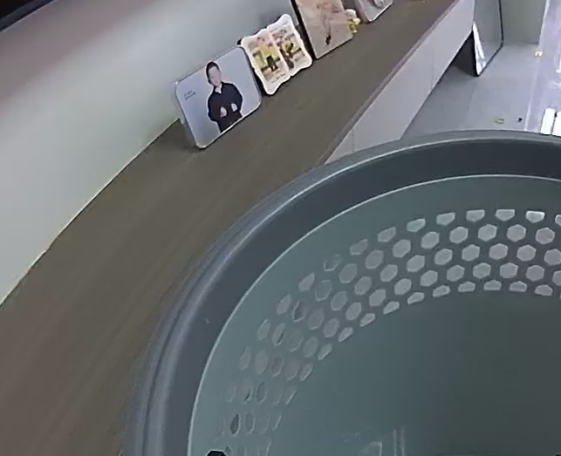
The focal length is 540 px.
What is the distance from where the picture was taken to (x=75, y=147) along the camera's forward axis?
0.753 m

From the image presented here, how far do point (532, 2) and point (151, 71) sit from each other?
1826mm

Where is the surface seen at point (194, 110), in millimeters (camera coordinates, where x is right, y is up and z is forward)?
(-142, 190, 840)

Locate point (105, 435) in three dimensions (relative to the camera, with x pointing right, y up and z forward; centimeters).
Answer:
(-18.7, -20.0, 49.6)

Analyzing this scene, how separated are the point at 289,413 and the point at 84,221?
2.060ft

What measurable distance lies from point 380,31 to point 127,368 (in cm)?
97.5

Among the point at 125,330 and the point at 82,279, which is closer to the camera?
the point at 125,330

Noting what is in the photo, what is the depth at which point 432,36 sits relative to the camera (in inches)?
48.59

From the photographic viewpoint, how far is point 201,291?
171mm

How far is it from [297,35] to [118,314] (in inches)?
27.08

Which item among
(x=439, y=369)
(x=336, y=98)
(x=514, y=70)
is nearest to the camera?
(x=439, y=369)

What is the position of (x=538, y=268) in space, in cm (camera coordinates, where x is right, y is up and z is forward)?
(12.7, -1.8, 24.3)

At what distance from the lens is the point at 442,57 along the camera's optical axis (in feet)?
4.528

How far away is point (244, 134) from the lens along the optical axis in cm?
88.7

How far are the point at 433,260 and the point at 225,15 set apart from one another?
34.80 inches

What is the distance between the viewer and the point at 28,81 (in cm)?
64.7

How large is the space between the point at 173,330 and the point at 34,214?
63.7 cm

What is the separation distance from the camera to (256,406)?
20.1cm

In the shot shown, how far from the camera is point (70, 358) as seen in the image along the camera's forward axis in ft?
1.898

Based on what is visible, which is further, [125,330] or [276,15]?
[276,15]

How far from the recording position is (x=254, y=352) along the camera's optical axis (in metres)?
0.197

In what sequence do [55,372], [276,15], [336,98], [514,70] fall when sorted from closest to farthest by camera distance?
[55,372] < [336,98] < [276,15] < [514,70]

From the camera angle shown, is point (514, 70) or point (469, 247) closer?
point (469, 247)
